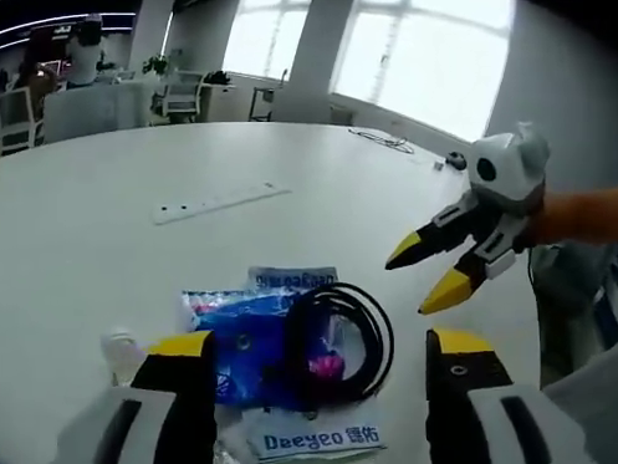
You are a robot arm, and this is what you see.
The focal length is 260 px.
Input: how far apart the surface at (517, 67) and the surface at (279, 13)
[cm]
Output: 313.5 cm
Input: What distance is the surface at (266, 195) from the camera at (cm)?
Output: 49.3 cm
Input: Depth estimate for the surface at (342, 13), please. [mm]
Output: 2146 mm
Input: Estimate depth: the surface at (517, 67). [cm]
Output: 133.8 cm
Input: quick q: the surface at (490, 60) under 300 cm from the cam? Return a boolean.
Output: true
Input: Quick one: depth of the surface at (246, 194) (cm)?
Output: 47.7 cm
